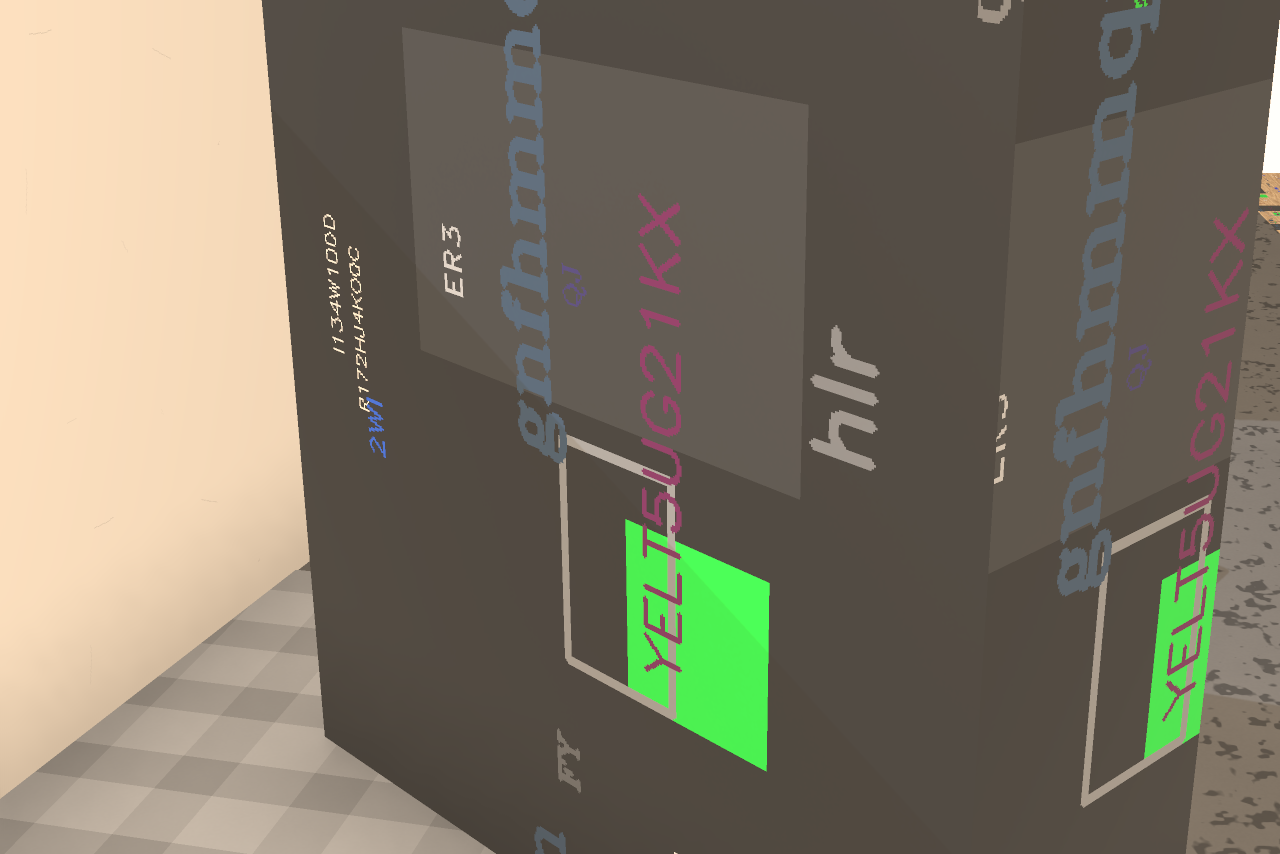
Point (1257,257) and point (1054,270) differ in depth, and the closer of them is point (1054,270).
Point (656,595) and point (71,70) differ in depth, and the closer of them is point (656,595).
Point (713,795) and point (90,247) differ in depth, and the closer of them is point (713,795).
